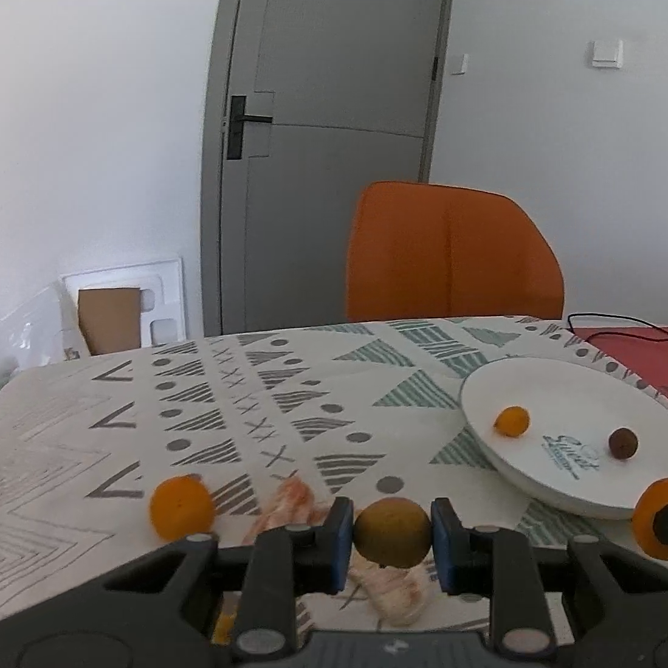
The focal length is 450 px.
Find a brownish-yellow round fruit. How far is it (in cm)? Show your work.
Position in the image: (393, 529)
Edge pixels: (392, 497), (392, 566)
Apparent span = 566 - 497 = 69 px
Real span: about 2.1 cm
Depth = focal length * real span / apparent span = 450 * 2.1 / 69 = 13.7 cm
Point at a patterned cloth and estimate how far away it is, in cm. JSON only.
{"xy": [42, 504], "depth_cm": 22.8}
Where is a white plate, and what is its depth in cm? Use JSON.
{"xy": [562, 463], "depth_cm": 33.5}
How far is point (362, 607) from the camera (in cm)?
21.8
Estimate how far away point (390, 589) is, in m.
0.218
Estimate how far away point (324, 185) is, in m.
1.531
